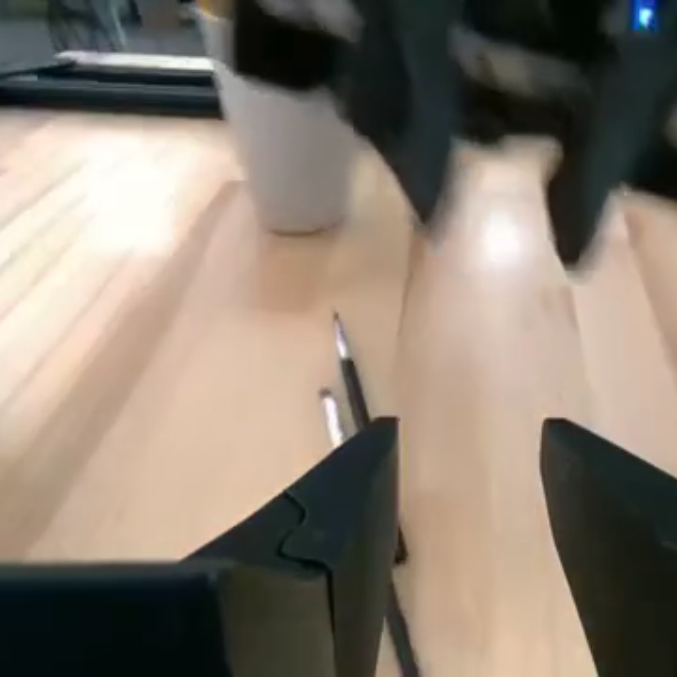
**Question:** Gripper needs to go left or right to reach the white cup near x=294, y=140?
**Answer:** left

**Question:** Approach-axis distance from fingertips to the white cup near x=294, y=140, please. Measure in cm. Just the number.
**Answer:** 25.1

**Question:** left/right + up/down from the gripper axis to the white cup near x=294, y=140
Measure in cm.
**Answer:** left: 7.9; up: 4.7

